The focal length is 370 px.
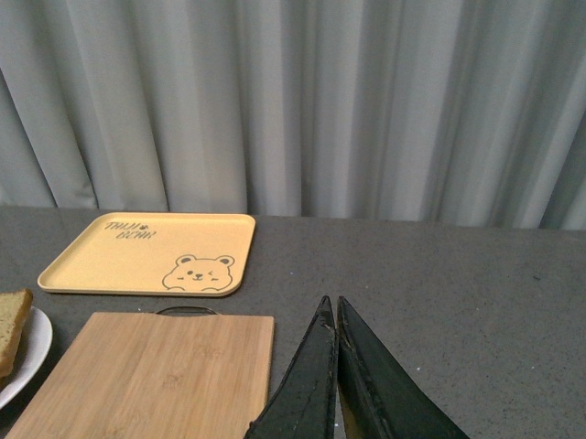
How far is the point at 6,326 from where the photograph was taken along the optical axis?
1.298 feet

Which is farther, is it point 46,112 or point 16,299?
point 46,112

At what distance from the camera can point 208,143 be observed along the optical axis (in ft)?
2.12

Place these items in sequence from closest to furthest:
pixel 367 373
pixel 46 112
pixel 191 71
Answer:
pixel 367 373 → pixel 191 71 → pixel 46 112

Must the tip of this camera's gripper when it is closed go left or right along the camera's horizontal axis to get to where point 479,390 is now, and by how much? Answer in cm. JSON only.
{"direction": "right", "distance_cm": 19.4}

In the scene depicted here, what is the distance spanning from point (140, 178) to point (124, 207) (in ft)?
0.25

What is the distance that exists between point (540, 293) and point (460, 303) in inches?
5.09

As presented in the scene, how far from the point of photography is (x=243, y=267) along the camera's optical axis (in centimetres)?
57.2

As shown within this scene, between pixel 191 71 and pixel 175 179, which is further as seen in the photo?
pixel 175 179

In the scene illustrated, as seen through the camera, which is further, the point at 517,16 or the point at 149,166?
the point at 149,166

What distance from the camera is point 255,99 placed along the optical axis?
24.89 inches

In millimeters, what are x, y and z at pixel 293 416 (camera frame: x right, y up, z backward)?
(0, -32, -61)

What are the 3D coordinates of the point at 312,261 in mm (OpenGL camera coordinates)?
(32, -61, -599)

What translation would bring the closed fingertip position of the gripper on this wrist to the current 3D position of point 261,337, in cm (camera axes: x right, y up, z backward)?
(-4.6, -11.4, -33.6)

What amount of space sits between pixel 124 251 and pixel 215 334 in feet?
0.91

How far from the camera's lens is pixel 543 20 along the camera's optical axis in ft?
1.75

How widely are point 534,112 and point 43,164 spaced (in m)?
0.90

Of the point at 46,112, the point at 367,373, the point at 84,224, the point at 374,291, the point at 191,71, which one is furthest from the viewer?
the point at 84,224

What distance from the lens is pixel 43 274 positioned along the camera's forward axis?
553 mm

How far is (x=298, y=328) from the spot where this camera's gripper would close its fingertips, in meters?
0.39

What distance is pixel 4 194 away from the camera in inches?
29.71

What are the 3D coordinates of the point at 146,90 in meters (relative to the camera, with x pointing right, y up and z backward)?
(-0.256, 0.234, -0.631)

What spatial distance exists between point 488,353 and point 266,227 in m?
0.41

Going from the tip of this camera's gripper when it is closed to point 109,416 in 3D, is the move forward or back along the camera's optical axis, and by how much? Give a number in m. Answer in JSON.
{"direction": "forward", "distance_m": 0.253}

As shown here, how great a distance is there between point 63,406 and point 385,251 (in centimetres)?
48.6

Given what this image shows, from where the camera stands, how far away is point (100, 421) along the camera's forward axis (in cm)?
35.0

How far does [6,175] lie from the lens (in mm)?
722
